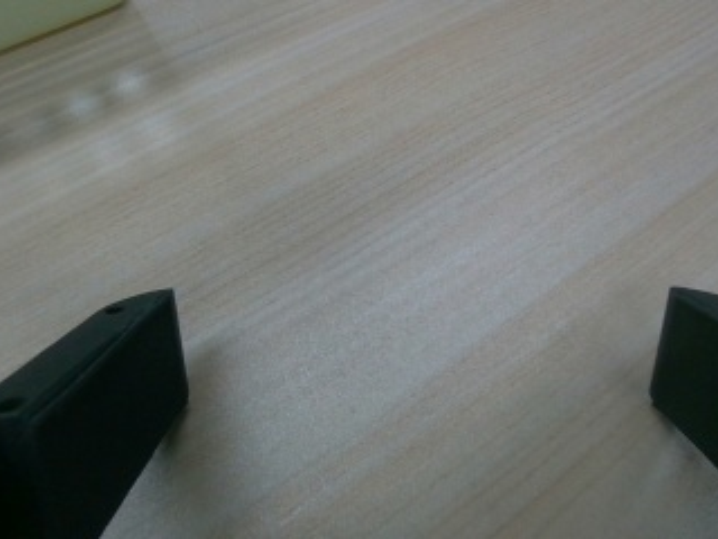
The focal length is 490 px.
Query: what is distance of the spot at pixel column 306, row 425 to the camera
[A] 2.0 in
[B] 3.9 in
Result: B
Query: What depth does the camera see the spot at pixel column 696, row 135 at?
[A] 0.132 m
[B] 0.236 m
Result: A
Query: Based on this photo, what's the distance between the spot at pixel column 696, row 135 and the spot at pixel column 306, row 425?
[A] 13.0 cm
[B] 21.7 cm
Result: A
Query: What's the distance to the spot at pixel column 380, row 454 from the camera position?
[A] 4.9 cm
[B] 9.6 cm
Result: B
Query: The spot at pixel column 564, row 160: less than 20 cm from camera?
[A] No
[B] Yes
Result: B
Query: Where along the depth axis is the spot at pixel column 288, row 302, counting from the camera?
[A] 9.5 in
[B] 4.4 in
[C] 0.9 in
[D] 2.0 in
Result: B
